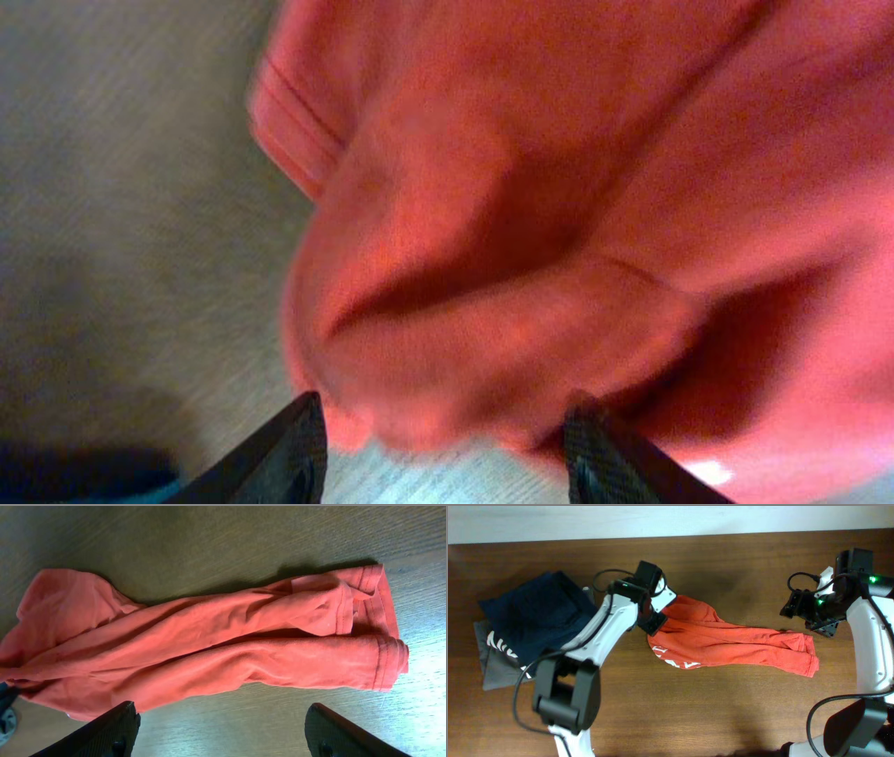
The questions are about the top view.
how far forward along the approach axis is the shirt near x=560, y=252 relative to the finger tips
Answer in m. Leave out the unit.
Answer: 0.060
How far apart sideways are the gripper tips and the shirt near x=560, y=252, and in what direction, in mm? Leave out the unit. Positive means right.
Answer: +37
